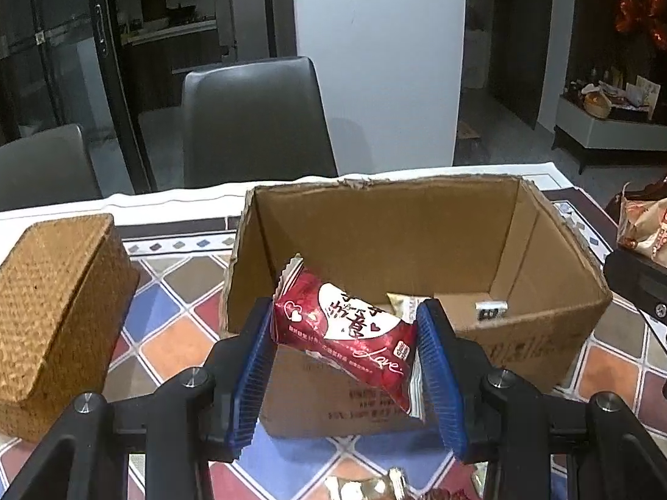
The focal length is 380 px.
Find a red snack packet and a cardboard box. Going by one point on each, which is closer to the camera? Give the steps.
Red snack packet: at (339, 330), depth ~ 10.7 cm
Cardboard box: at (464, 239), depth ~ 33.1 cm
Compare the depths: 10.7 < 33.1
Closer to the camera: red snack packet
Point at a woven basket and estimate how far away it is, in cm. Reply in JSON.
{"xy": [38, 341], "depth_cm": 22.5}
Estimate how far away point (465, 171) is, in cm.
60.5
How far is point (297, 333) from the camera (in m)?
0.11
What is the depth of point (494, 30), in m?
3.02
